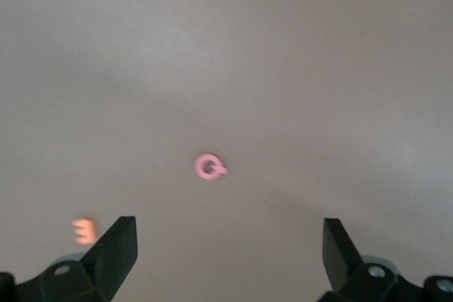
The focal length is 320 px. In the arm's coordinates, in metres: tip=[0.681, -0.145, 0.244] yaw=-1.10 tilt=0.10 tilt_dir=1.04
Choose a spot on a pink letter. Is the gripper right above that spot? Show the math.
Pink letter: pixel (210, 168)
Where the gripper would land: (253, 163)
Gap right in the image ≈ -0.055 m
Gap up in the image ≈ -0.005 m
Image right, in the arm's axes = (cos(yaw), sin(yaw)) = (cos(-1.10), sin(-1.10)) = (0.454, -0.891)
Image up, in the arm's axes = (-sin(yaw), cos(yaw)) = (0.891, 0.454)
Move = gap right × image right + gap up × image up = -0.055 × (0.454, -0.891) + (-0.005) × (0.891, 0.454) = (-0.029, 0.047) m
New position = tip + move = (0.681, -0.145) + (-0.029, 0.047) = (0.652, -0.098) m
Distance to move = √((-0.029)² + 0.047²) = 0.055 m
Lined up (within 0.02 m)? 0.055 ≥ 0.02, so no
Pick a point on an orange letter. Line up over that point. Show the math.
Orange letter: pixel (83, 230)
Where the gripper would land: (253, 163)
Gap right in the image ≈ -0.231 m
Gap up in the image ≈ -0.089 m
Image right, in the arm's axes = (cos(yaw), sin(yaw)) = (cos(-1.10), sin(-1.10)) = (0.454, -0.891)
Image up, in the arm's axes = (-sin(yaw), cos(yaw)) = (0.891, 0.454)
Move = gap right × image right + gap up × image up = -0.231 × (0.454, -0.891) + (-0.089) × (0.891, 0.454) = (-0.184, 0.165) m
New position = tip + move = (0.681, -0.145) + (-0.184, 0.165) = (0.497, 0.020) m
Distance to move = √((-0.184)² + 0.165²) = 0.247 m
Lined up already (within 0.02 m)? 0.247 ≥ 0.02, so no
